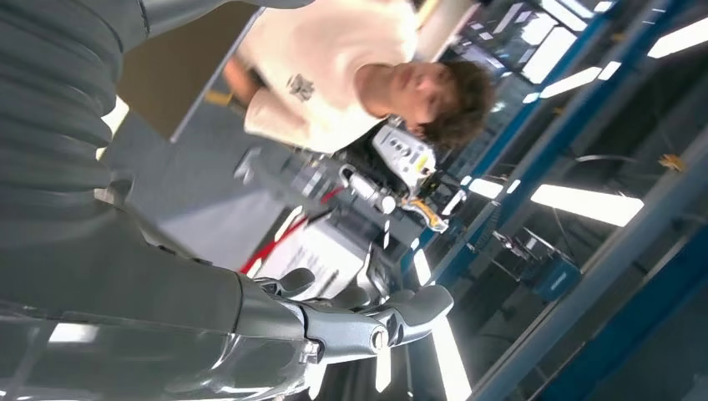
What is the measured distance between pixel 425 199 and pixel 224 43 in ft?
6.432

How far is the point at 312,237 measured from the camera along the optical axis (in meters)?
7.873

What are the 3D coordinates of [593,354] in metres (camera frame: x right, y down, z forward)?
(1.179, 0.734, 1.747)

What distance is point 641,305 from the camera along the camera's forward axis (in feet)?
5.576

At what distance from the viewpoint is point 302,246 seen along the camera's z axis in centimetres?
788.2

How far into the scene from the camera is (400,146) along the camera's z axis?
2050 millimetres

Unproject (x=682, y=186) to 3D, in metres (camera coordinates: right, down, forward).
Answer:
(1.859, -0.104, 2.009)

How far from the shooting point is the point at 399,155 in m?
2.034

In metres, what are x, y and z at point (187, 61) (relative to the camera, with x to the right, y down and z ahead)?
(-0.138, -0.119, 0.297)

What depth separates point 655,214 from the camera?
203.6 cm

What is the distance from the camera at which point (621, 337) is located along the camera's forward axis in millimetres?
1722

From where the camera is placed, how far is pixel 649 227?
2.044m

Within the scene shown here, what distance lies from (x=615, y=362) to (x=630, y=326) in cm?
19.5

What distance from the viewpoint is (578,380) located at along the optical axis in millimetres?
1764
